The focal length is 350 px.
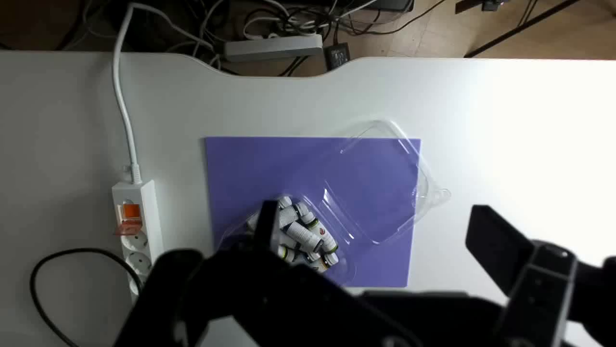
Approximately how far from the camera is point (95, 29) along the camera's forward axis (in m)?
1.161

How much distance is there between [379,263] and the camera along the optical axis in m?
0.595

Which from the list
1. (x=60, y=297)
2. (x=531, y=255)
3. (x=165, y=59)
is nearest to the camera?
(x=531, y=255)

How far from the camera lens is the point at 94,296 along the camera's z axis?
623mm

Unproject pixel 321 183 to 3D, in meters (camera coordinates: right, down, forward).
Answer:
(0.018, 0.012, 0.553)

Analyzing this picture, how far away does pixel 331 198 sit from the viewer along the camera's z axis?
561 mm

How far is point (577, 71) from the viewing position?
50.3 centimetres

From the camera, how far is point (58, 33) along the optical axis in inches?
46.19

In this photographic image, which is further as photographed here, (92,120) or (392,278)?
(392,278)

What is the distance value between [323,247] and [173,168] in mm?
264

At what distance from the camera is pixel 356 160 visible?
54.1 centimetres

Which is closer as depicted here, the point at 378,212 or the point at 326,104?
the point at 326,104

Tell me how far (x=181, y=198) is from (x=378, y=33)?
1.067 metres

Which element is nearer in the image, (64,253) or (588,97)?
(588,97)

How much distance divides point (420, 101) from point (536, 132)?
183mm

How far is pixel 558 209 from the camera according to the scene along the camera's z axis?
1.865 ft

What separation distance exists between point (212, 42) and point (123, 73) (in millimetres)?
717

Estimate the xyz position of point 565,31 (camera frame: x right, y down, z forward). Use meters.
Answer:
(0.976, -0.549, 1.348)

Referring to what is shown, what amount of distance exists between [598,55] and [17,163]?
182.8cm

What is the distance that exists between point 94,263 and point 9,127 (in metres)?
0.248

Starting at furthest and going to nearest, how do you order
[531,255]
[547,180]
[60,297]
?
1. [60,297]
2. [547,180]
3. [531,255]

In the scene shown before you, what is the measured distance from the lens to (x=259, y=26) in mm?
1154

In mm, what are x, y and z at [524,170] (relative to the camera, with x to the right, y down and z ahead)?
(333, -7, 547)
